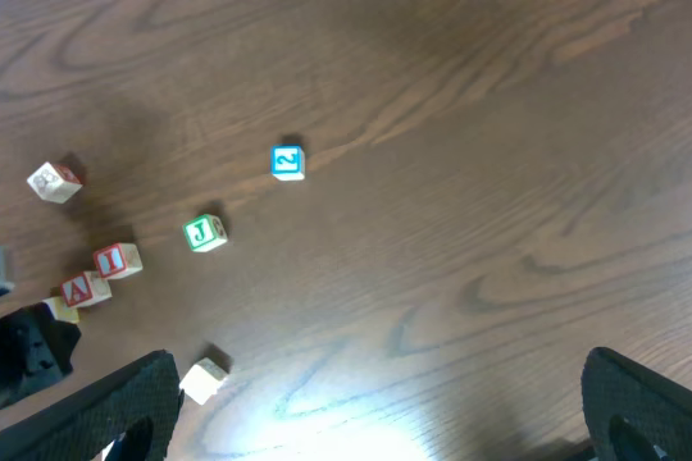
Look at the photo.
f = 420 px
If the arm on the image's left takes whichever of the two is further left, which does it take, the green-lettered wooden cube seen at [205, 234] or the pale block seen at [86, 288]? the pale block
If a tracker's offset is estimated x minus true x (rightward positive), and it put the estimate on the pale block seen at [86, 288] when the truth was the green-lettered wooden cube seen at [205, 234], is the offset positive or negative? negative
